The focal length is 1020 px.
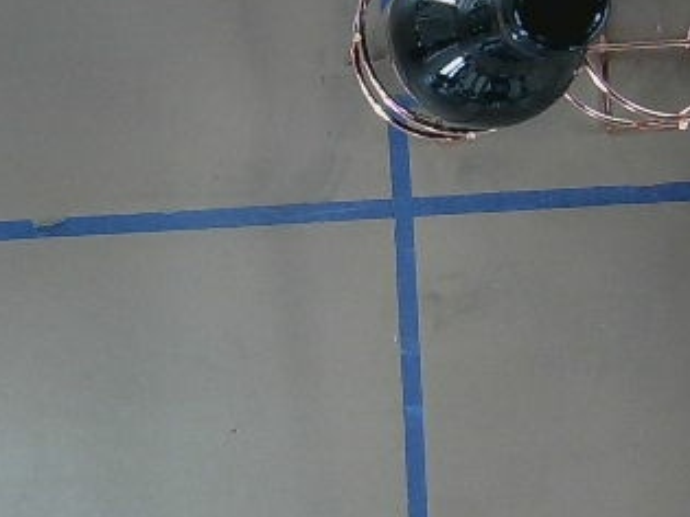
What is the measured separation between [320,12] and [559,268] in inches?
7.10

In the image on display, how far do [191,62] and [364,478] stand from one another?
23.2cm

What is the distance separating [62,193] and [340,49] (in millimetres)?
162

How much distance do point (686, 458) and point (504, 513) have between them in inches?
3.84

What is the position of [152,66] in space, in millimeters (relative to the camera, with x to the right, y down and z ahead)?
(-99, -99, 517)

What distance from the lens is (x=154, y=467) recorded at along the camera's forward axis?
532mm

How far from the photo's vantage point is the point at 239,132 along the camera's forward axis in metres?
0.521

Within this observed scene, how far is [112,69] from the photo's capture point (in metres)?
0.517

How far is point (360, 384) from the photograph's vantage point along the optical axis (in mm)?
531

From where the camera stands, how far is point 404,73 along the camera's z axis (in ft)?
1.207

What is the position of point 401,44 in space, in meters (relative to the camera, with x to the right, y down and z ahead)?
(0.020, -0.076, 0.361)

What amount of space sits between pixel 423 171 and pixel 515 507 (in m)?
0.179

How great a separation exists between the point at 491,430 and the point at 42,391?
23.2cm

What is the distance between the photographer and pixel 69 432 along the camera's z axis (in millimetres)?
530

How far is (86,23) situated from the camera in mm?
515

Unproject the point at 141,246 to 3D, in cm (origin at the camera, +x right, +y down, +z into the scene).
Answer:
(-10.5, -0.6, 52.4)

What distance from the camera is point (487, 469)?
1.758ft

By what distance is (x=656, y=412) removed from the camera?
536 mm
